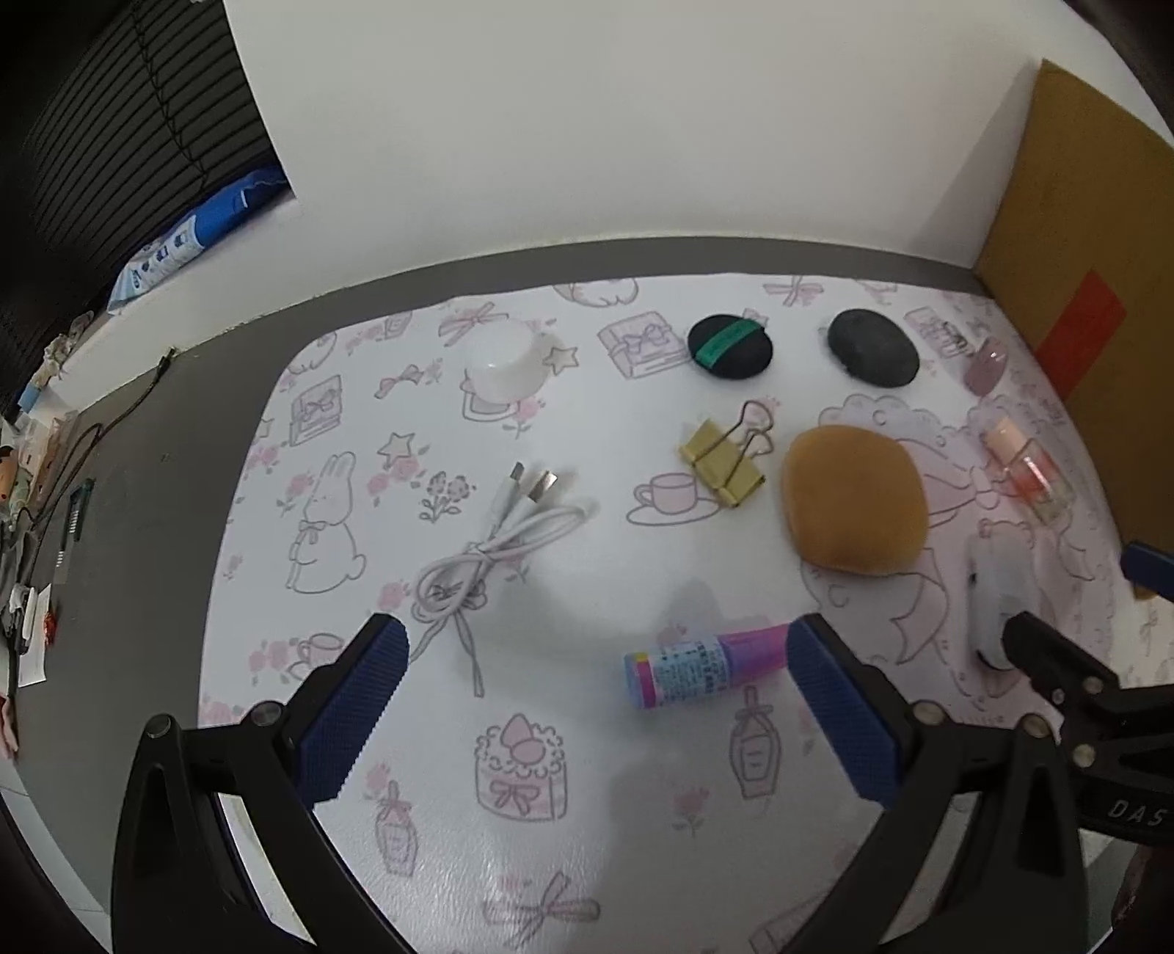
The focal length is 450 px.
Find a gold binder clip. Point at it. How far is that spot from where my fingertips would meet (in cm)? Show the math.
Where the fingertips would meet: pixel (597, 602), depth ~ 13.1 cm
Gold binder clip: pixel (727, 468), depth ~ 16.7 cm
Ahead = object depth - fingertip depth = 16.7 - 13.1 = 3.6 cm
Right of the fingertips ~ 4.9 cm
Down from the fingertips ~ -4.1 cm
Straight-line distance = sqrt(ahead**2 + right**2 + down**2) = sqrt(3.6**2 + 4.9**2 + (-4.1)**2) = 7.3 cm
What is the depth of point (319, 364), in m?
0.232
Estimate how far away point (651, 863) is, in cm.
10.7
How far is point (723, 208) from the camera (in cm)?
24.3
